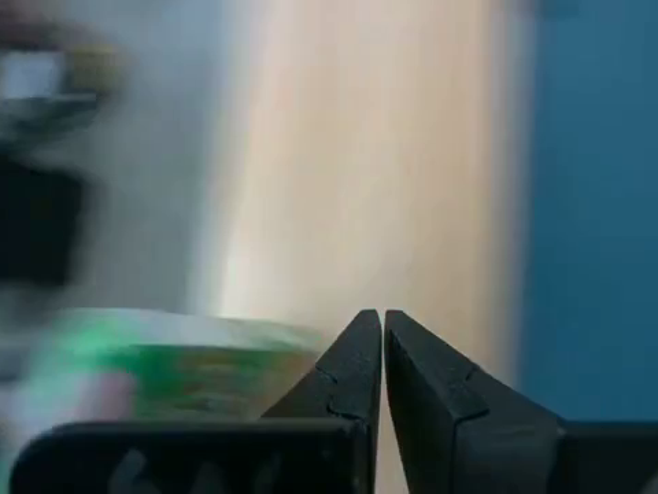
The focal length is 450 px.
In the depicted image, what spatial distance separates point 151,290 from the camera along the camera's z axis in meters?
1.768

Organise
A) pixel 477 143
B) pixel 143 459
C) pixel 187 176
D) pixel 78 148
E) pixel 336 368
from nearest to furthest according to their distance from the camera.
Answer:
pixel 143 459 → pixel 336 368 → pixel 477 143 → pixel 187 176 → pixel 78 148

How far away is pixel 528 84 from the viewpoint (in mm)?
295

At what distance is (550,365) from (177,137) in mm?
1814

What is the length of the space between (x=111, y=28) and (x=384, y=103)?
243.3 cm

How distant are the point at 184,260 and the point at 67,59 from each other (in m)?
1.308

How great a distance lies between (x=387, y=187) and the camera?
224mm

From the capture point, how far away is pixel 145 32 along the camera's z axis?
2044 mm

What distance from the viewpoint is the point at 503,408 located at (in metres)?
0.060

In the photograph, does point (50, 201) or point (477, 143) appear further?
point (50, 201)

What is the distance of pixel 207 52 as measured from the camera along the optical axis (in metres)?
1.828

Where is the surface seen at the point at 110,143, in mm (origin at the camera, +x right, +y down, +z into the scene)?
(-993, -470, 2040)

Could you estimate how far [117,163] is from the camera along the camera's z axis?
1.997 metres

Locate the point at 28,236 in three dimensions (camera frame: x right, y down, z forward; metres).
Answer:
(-1.291, -0.044, 1.925)

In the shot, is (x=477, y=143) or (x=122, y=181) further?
(x=122, y=181)

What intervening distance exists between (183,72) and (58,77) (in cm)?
74.6

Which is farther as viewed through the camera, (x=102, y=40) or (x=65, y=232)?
(x=102, y=40)

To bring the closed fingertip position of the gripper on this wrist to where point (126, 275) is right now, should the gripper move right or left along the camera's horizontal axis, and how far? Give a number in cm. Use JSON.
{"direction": "left", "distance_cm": 84.8}

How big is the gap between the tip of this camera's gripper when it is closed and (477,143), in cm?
14.0

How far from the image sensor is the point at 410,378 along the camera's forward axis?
0.077 meters

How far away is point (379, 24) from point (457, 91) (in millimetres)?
61

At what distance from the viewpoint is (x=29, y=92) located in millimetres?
2154

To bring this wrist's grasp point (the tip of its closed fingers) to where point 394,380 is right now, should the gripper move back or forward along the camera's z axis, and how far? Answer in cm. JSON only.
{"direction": "back", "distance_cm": 2.1}

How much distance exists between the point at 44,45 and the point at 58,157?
0.718m

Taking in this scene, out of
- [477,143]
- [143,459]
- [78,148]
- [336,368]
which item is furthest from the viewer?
[78,148]

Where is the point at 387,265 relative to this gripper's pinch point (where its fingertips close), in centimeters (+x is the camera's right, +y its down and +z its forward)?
(1.5, -1.1, 10.7)

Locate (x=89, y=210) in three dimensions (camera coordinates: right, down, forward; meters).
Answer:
(-1.072, -0.163, 2.012)
